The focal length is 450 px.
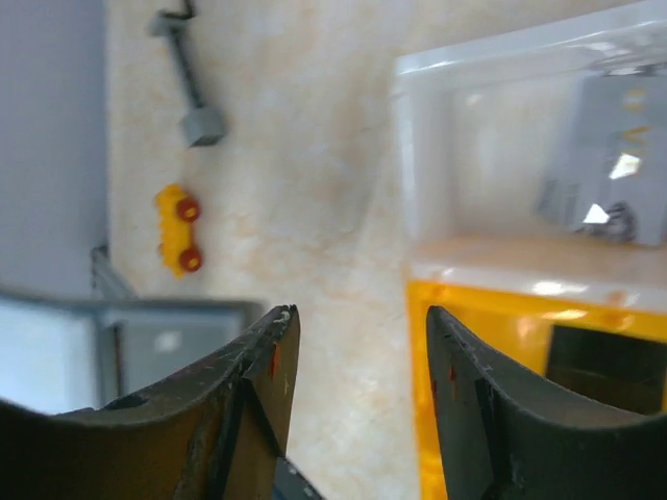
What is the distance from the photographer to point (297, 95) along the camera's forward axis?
400 mm

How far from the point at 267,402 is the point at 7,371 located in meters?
0.19

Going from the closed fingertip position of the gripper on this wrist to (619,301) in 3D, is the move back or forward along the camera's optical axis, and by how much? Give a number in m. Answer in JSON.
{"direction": "forward", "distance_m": 0.033}

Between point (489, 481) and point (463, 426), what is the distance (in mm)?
19

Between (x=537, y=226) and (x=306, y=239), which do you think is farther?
(x=306, y=239)

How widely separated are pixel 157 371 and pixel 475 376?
190 mm

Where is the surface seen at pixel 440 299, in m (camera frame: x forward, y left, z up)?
(0.244, -0.059, -0.027)

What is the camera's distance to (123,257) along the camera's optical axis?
745 mm

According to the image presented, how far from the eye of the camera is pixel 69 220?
0.77 m

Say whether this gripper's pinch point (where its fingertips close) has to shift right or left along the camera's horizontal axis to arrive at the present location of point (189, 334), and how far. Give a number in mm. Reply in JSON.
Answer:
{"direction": "left", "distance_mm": 79}

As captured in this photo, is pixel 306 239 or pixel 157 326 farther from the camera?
pixel 306 239

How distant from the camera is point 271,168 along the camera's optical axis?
1.460 ft

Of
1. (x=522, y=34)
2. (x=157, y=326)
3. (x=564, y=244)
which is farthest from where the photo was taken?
(x=564, y=244)

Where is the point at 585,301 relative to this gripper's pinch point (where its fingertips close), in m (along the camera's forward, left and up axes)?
(0.042, -0.103, -0.001)

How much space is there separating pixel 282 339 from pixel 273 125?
343 millimetres

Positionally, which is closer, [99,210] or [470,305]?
[470,305]

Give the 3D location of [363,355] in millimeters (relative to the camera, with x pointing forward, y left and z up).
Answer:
(413, -28, -97)

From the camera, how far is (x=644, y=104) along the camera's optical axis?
0.22 m

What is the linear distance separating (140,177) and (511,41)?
1.846 ft

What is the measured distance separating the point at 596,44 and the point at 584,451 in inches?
7.44

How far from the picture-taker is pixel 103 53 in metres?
0.67

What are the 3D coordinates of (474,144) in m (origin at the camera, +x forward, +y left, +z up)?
(0.292, -0.094, 0.070)

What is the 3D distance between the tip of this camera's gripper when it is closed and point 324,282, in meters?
0.28

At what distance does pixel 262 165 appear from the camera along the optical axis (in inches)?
17.88

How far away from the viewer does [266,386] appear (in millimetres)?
103

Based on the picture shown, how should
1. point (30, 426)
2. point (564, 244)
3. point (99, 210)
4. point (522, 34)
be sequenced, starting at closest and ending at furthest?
1. point (30, 426)
2. point (522, 34)
3. point (564, 244)
4. point (99, 210)

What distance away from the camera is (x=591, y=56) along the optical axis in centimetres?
20.2
